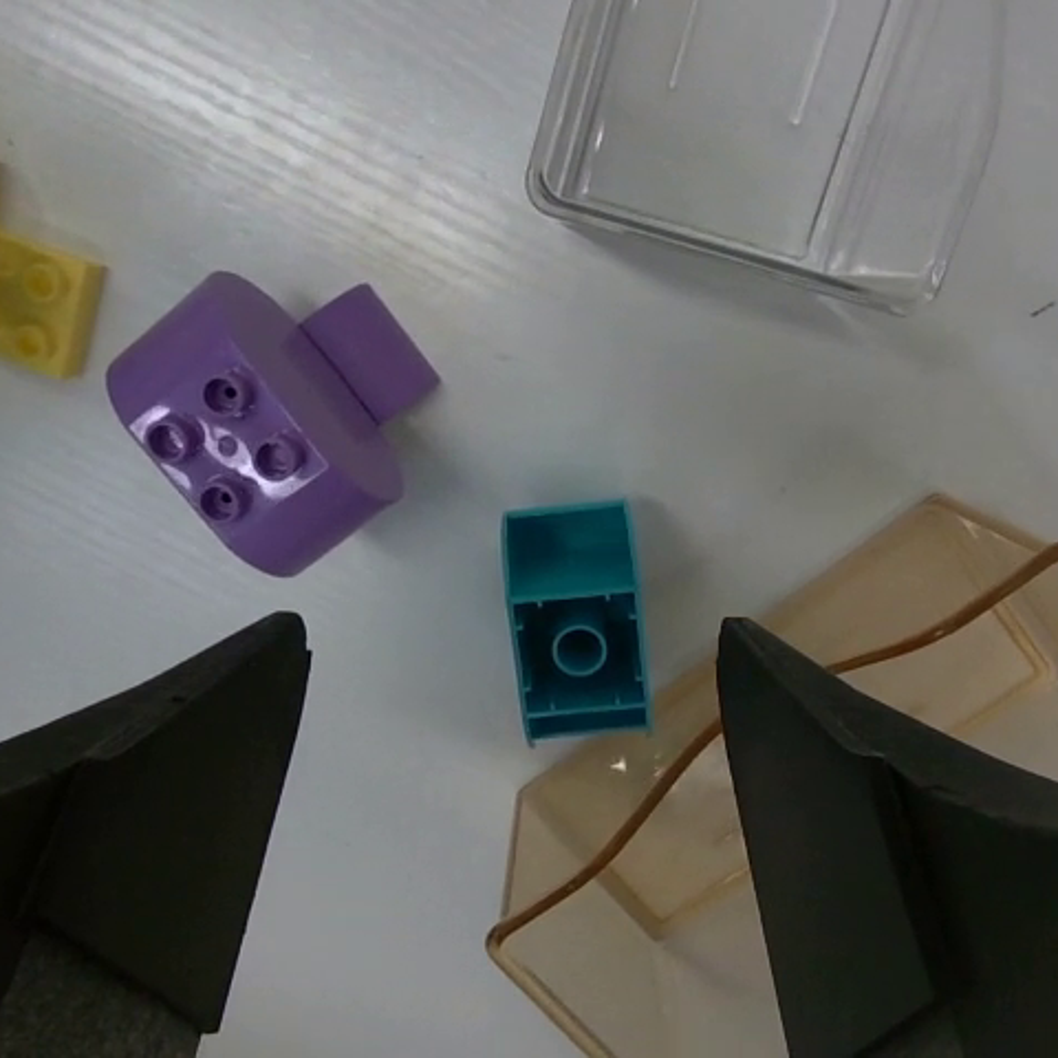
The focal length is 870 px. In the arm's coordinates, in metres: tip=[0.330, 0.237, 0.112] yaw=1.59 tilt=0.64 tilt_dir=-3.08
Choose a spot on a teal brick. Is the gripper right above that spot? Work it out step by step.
Teal brick: at (580, 629)
Going straight down, the gripper lands at: (530, 534)
Error right in the image ≈ 0.013 m
Error up in the image ≈ -0.018 m
Image right, in the arm's axes = (cos(yaw), sin(yaw)) = (cos(1.59), sin(1.59)) = (-0.019, 1.000)
Image up, in the arm's axes = (-sin(yaw), cos(yaw)) = (-1.000, -0.019)
Move = error right · image right + error up · image up = 0.013 · (-0.019, 1.000) + (-0.018) · (-1.000, -0.019) = (0.018, 0.013) m
Goal = tip + move = (0.330, 0.237) + (0.018, 0.013) = (0.348, 0.250) m
Length of the move = √(0.018² + 0.013²) = 0.022 m
Lined up (within 0.02 m)? 0.022 ≥ 0.02, so no
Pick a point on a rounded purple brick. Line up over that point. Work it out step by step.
Rounded purple brick: at (258, 433)
Going straight down, the gripper lands at: (530, 534)
Error right in the image ≈ -0.053 m
Error up in the image ≈ 0.030 m
Image right, in the arm's axes = (cos(yaw), sin(yaw)) = (cos(1.59), sin(1.59)) = (-0.019, 1.000)
Image up, in the arm's axes = (-sin(yaw), cos(yaw)) = (-1.000, -0.019)
Move = error right · image right + error up · image up = -0.053 · (-0.019, 1.000) + 0.030 · (-1.000, -0.019) = (-0.029, -0.054) m
Goal = tip + move = (0.330, 0.237) + (-0.029, -0.054) = (0.301, 0.183) m
Length of the move = √((-0.029)² + (-0.054)²) = 0.061 m
Lined up before the move (within 0.02 m)? 0.061 ≥ 0.02, so no
